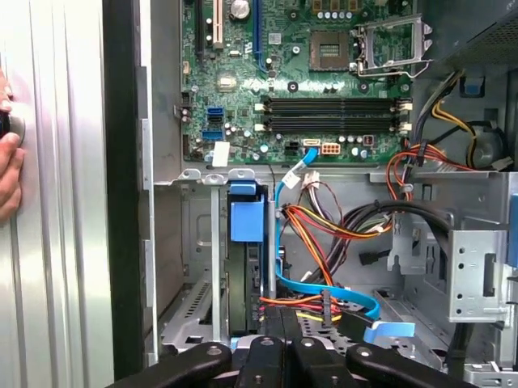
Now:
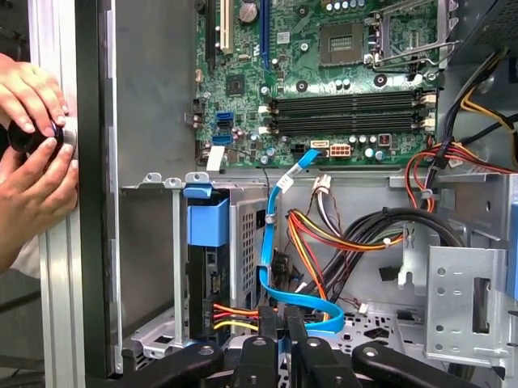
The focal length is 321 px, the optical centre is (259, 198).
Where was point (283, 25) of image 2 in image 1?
[275, 26]
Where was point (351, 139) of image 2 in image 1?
[341, 139]
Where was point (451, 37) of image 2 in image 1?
[425, 56]
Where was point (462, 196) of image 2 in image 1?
[446, 190]
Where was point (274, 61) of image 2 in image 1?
[269, 60]
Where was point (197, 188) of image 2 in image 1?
[245, 185]
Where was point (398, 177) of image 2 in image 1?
[377, 173]
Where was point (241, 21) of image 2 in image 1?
[233, 17]
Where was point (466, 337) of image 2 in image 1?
[478, 301]
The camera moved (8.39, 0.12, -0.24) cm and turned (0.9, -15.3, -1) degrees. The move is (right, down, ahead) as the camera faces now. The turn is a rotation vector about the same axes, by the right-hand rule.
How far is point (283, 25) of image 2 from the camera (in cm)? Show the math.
In image 1: (275, 26)
Lens distortion: small
Without the rotation = (275, 26) rotated by (-0.9, 15.3, 1) degrees = (367, 25)
Shift in x = 367 - 283 = 84 px
Pixels from centre = 367 - 259 = 108 px
Depth = (focal length * move right - pixels from centre * move ahead) / shift = (321 * 8.39 - 108 * (-0.24)) / 84 = (2693.19 - (-25.92)) / 84 = 2719.11 / 84 = 32.4 cm
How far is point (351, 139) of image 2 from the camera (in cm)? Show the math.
In image 1: (341, 139)
Lens distortion: small
Without the rotation = (341, 139) rotated by (-0.9, 15.3, 1) degrees = (442, 140)
Shift in x = 442 - 351 = 91 px
Pixels from centre = 442 - 259 = 183 px
Depth = (focal length * move right - pixels from centre * move ahead) / shift = (321 * 8.39 - 183 * (-0.24)) / 91 = (2693.19 - (-43.92)) / 91 = 2737.11 / 91 = 30.1 cm
